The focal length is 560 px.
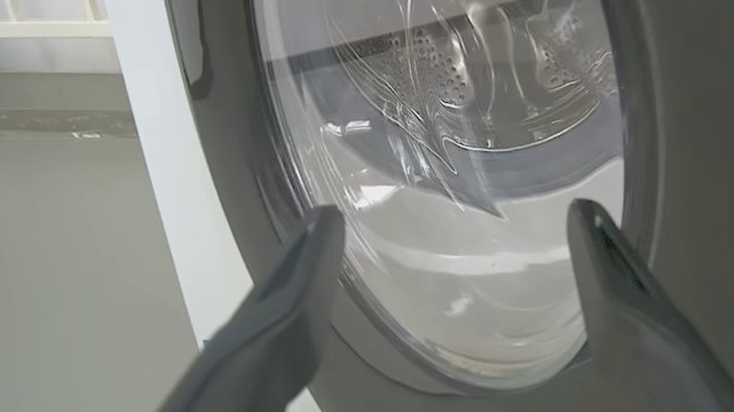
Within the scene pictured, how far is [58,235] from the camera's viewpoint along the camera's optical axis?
3.358 feet

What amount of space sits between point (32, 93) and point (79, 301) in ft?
2.216

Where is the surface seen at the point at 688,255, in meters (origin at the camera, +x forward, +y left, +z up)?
(0.105, -0.064, -0.011)

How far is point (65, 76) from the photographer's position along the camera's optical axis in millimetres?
1344

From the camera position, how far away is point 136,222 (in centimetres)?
104.0

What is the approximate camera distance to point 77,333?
0.837 meters

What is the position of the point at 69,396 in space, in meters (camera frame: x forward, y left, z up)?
(0.750, 0.338, -0.216)

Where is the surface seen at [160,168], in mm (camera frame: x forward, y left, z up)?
(512, 171, 33)

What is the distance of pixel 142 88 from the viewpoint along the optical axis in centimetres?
47.3

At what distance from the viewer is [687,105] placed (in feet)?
0.318

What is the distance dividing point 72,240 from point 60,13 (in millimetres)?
524

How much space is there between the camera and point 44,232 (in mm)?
1033

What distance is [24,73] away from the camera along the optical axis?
53.48 inches

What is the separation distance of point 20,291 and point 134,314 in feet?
0.631

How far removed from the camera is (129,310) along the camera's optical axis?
33.96 inches
